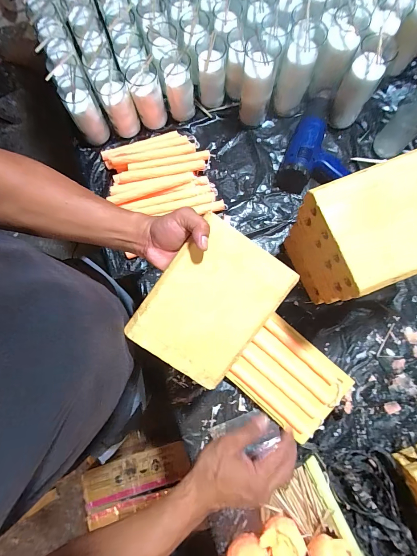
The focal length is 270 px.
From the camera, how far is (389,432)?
1.776 ft

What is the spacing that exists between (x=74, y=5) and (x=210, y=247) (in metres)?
0.694

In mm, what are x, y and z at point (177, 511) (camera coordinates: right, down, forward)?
(-37, 277, 323)

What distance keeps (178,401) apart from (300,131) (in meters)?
0.656

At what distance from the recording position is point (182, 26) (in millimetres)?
619

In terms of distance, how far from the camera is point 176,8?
2.026 feet

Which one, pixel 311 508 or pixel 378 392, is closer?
pixel 311 508

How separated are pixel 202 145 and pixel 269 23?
31.6 centimetres

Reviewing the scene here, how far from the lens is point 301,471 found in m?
0.525

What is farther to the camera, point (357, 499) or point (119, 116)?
point (119, 116)

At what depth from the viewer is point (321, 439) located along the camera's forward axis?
537 millimetres

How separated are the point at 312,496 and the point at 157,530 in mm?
340

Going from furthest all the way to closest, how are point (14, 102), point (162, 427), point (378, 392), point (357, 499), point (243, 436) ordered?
1. point (14, 102)
2. point (162, 427)
3. point (378, 392)
4. point (357, 499)
5. point (243, 436)

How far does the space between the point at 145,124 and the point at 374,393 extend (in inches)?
31.68

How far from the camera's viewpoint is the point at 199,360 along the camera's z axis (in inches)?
15.45

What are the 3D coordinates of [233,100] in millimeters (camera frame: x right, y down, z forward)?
(63, -451, 695)

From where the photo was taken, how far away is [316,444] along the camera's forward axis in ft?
1.757

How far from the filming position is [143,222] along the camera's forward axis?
37.3 cm

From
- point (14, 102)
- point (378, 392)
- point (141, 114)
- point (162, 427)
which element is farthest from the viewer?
point (14, 102)

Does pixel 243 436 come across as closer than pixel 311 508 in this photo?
Yes

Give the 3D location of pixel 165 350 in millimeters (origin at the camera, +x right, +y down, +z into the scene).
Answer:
(-62, 103, 388)

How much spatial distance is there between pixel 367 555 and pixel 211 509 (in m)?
0.389

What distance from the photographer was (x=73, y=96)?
578mm
